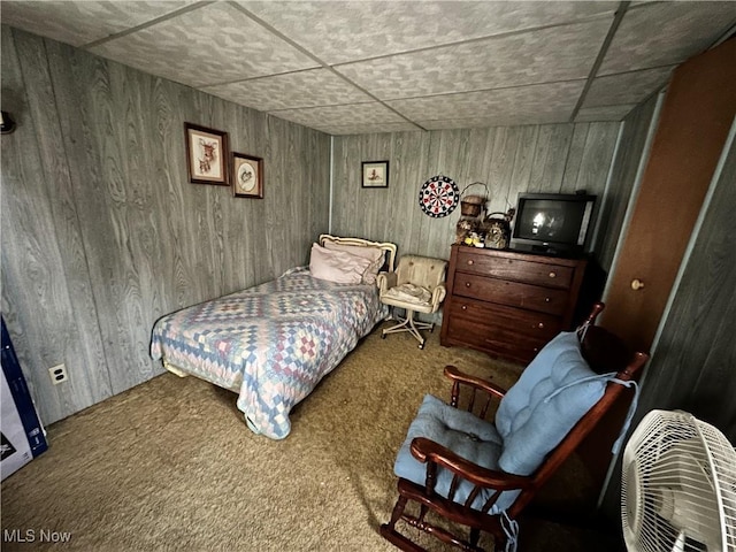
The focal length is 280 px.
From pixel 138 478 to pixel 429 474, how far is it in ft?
5.00

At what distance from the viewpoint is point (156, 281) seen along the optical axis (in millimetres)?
2137

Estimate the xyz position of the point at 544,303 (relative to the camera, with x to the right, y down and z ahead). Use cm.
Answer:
(155, 24, 248)

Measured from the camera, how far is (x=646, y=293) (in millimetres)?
1333

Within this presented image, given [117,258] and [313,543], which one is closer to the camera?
[313,543]

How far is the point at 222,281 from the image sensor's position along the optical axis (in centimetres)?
265

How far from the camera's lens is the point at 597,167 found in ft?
8.52

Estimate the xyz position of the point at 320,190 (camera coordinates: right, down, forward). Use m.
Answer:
(-0.61, -1.10, 3.62)

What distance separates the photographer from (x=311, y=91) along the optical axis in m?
2.10

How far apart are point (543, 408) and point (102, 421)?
2506 millimetres

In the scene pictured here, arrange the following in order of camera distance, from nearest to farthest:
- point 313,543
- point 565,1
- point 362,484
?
point 565,1
point 313,543
point 362,484

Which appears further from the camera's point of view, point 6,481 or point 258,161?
point 258,161

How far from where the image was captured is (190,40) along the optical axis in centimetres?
144

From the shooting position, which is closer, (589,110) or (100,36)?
(100,36)

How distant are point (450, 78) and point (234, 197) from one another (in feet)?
6.62

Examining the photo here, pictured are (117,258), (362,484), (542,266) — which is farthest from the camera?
(542,266)

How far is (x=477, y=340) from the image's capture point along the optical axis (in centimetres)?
281

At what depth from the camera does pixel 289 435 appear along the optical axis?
1797 millimetres

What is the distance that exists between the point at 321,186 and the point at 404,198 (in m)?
1.09

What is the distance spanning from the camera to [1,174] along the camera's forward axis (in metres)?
1.43

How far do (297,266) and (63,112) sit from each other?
2253mm

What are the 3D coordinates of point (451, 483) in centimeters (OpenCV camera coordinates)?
(32, 79, 107)

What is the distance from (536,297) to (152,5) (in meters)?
3.02
